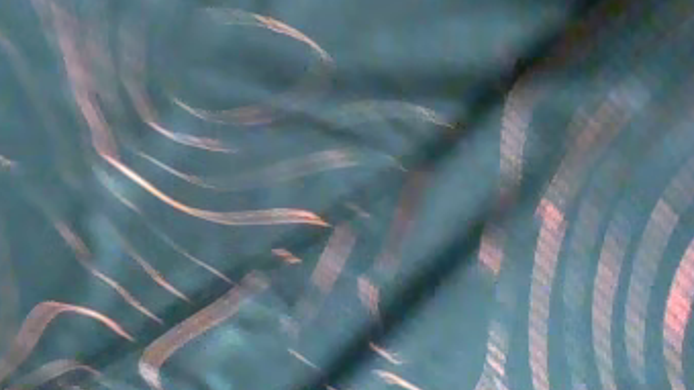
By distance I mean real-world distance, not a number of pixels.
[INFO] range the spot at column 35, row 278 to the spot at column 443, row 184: 0.145 m
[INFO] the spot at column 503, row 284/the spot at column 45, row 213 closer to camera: the spot at column 503, row 284
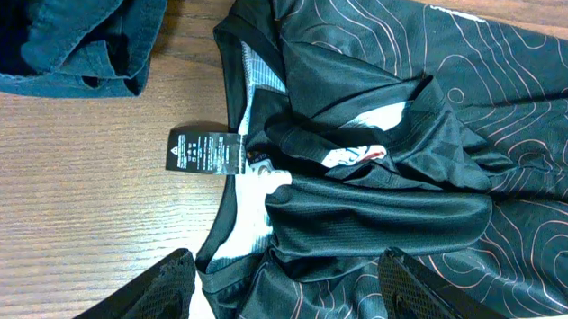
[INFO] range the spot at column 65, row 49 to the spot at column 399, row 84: 0.220 m
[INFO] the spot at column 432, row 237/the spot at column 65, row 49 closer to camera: the spot at column 65, row 49
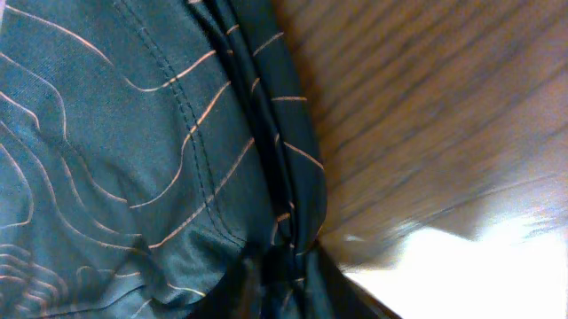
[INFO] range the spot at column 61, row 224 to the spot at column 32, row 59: 0.081 m
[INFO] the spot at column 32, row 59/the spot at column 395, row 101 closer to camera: the spot at column 395, row 101
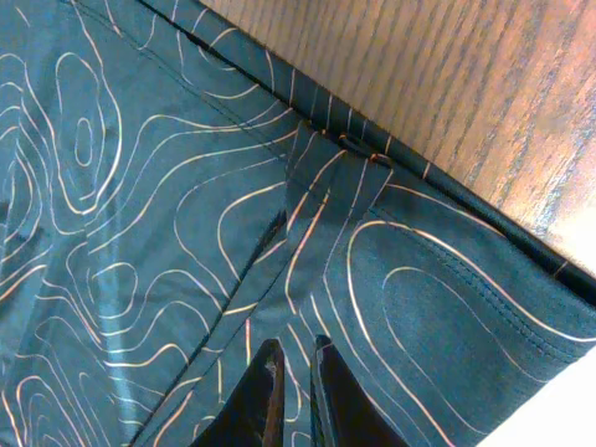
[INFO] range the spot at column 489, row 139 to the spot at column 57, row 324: 0.289 m
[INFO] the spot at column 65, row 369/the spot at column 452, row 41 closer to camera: the spot at column 452, row 41
